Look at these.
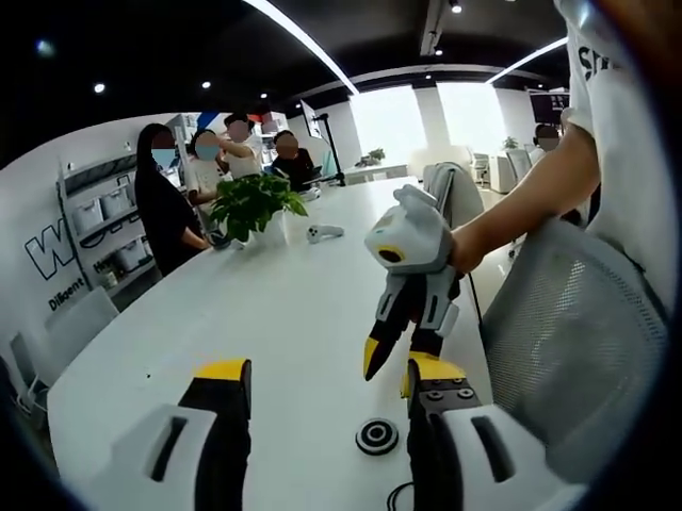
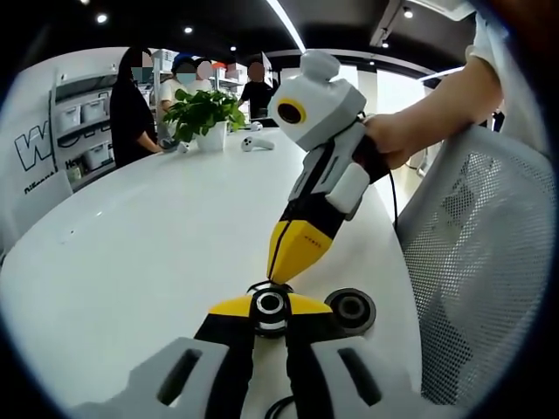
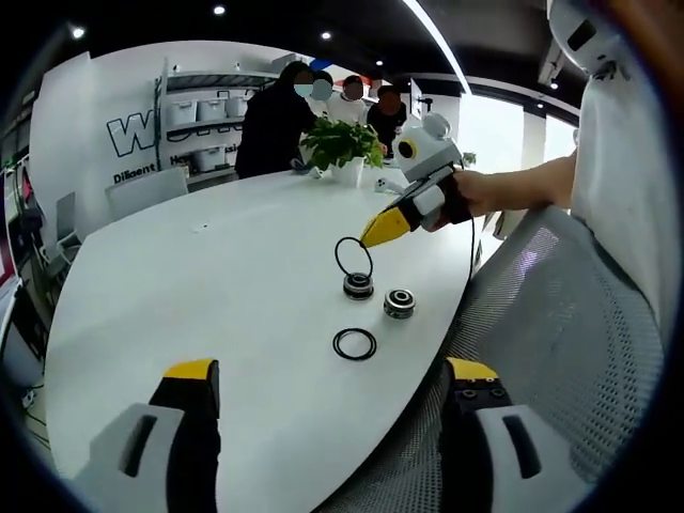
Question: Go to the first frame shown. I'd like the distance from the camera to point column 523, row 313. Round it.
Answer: Approx. 21 cm.

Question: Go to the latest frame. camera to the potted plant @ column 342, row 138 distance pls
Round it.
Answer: Approx. 82 cm.

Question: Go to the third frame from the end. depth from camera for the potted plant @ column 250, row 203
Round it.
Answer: Approx. 72 cm.

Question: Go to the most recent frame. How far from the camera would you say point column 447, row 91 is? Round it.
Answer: Approx. 393 cm.

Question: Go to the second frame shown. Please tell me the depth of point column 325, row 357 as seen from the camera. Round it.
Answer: Approx. 5 cm.

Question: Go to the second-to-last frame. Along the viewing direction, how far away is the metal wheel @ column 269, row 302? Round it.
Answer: Approx. 13 cm.

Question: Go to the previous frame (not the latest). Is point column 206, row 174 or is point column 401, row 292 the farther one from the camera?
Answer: Point column 206, row 174.

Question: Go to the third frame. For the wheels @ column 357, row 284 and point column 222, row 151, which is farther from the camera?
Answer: Point column 222, row 151.

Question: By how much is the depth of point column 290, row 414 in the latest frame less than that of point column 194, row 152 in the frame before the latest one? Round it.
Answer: 62 cm.

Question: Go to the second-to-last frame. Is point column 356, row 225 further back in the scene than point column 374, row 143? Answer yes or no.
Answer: Yes.

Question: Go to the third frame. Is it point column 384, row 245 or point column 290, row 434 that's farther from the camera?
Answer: Point column 384, row 245.

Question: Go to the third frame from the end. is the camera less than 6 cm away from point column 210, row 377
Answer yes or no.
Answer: No.

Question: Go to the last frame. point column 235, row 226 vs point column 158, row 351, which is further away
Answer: Point column 235, row 226.

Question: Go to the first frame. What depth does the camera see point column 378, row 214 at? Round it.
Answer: Approx. 90 cm.

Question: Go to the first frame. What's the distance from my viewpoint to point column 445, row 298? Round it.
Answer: Approx. 19 cm.

